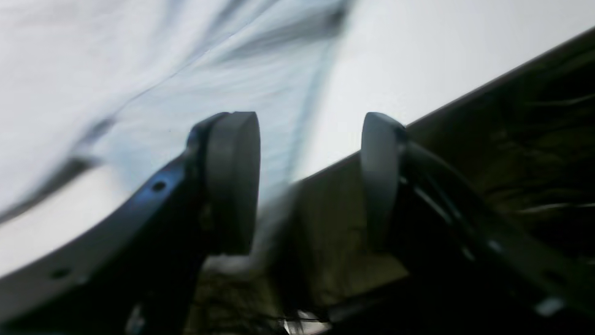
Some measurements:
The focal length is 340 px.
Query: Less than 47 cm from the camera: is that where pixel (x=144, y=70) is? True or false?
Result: true
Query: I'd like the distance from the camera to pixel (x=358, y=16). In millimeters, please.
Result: 220 mm
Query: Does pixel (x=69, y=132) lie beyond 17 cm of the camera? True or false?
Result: true
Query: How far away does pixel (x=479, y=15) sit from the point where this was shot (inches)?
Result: 7.2 in
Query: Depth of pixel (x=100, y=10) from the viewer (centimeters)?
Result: 36.1 cm
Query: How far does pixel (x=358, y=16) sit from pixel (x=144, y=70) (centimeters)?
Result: 18.7 cm
